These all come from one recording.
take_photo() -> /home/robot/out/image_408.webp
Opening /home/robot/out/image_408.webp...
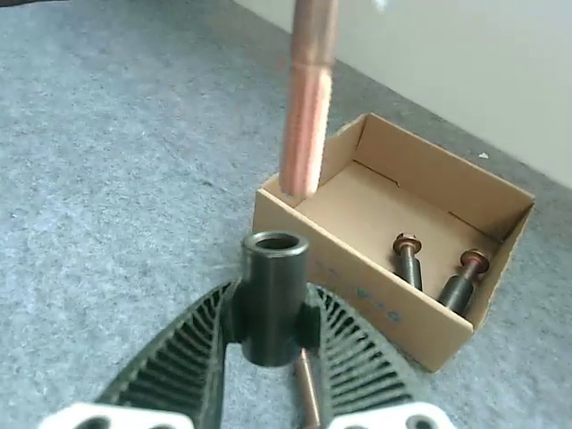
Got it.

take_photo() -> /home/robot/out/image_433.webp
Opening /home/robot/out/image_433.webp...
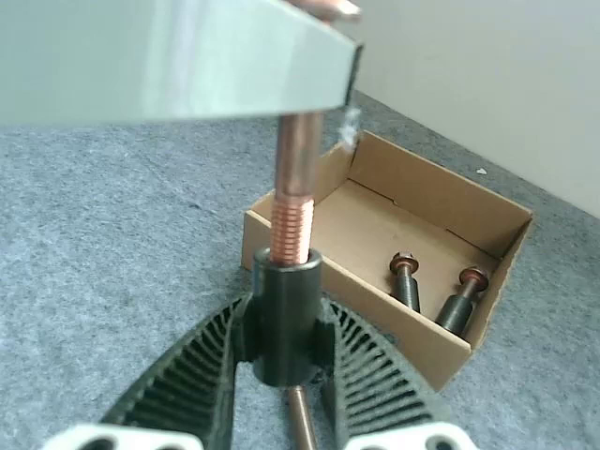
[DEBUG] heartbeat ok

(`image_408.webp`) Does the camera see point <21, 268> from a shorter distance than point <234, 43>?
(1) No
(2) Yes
2
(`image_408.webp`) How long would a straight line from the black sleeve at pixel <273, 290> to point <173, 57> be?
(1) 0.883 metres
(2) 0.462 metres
2
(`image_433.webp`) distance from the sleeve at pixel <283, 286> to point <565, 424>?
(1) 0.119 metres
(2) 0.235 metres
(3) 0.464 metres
2
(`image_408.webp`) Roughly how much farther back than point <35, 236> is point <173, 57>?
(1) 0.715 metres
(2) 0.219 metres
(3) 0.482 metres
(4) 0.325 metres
2
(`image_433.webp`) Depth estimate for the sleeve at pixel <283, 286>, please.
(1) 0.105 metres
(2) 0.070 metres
1
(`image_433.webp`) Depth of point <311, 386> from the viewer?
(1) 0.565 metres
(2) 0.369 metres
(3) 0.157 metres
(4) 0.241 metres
4
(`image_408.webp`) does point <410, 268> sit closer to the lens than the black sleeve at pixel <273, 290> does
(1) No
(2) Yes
1
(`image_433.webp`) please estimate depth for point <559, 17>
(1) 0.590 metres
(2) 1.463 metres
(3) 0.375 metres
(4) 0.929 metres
3
